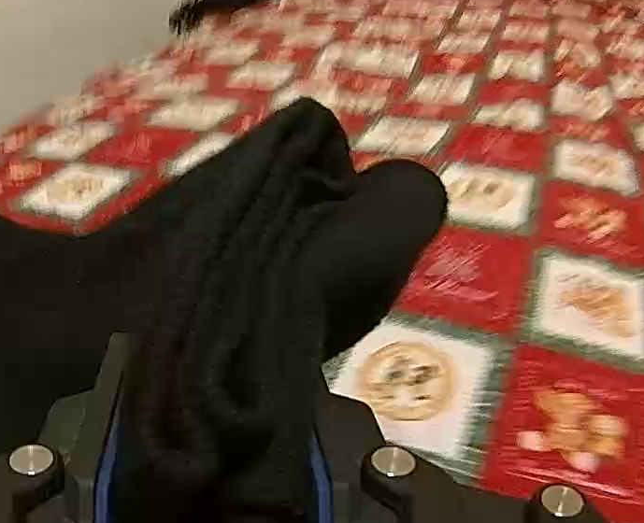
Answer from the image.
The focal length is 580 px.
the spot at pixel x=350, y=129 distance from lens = 547 millimetres
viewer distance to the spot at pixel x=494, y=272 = 348 millimetres
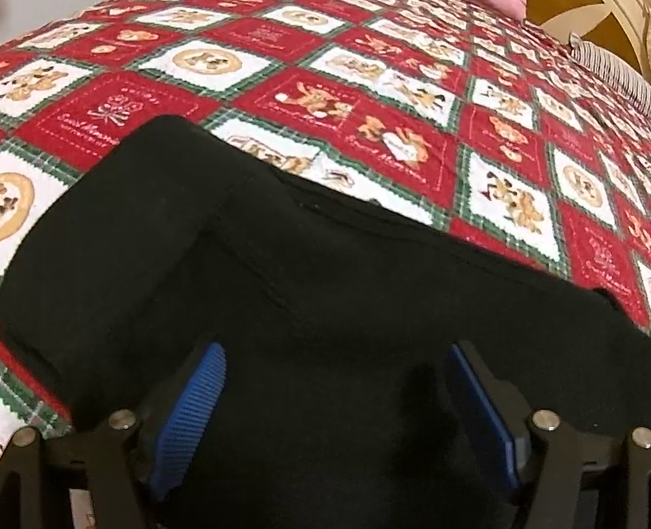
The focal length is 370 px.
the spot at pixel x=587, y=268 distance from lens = 207 millimetres
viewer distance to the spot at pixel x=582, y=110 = 471 millimetres
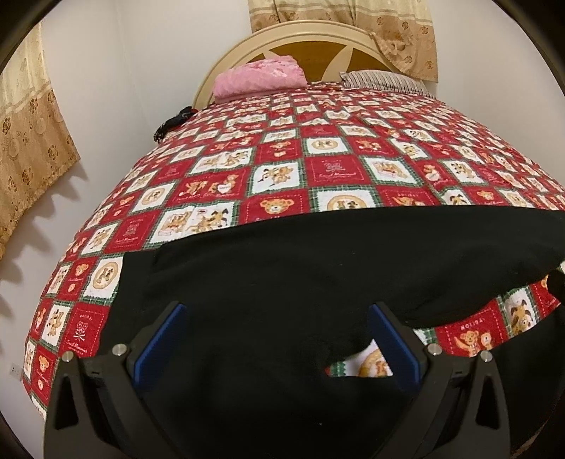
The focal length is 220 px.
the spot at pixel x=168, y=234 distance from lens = 275 millimetres
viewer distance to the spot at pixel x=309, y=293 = 178 millimetres
